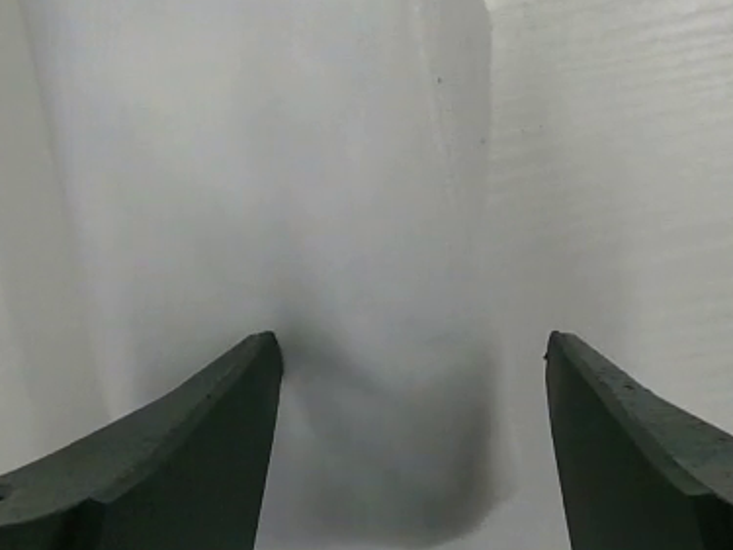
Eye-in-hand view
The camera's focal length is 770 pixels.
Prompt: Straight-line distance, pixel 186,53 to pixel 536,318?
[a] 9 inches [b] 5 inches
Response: b

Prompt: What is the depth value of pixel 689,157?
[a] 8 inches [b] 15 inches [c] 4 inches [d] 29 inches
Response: a

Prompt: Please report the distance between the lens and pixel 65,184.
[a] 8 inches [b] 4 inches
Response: a

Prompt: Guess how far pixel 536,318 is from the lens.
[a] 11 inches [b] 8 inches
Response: b

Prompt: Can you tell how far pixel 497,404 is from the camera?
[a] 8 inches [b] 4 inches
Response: a

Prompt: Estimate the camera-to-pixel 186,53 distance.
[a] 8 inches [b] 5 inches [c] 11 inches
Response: a

